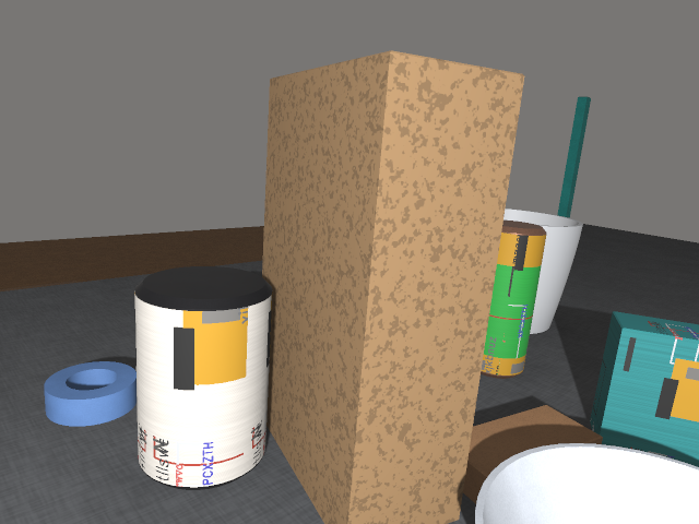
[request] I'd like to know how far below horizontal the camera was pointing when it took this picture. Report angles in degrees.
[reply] 13°
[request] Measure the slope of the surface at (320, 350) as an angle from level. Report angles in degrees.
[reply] 90°
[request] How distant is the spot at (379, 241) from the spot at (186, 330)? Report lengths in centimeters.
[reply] 11.2 cm
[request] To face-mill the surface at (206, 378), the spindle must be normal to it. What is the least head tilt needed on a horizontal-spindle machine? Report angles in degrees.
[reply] 0°
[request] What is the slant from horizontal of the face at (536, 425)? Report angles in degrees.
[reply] 0°
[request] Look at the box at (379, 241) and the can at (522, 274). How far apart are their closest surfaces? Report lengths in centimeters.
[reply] 13.0 cm
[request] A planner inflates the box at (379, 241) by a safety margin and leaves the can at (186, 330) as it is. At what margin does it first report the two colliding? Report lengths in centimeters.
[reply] 0.8 cm
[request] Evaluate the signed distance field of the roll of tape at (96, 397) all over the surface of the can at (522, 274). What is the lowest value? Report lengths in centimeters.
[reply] 27.7 cm
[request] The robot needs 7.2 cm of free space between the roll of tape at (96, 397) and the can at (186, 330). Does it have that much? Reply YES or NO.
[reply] NO
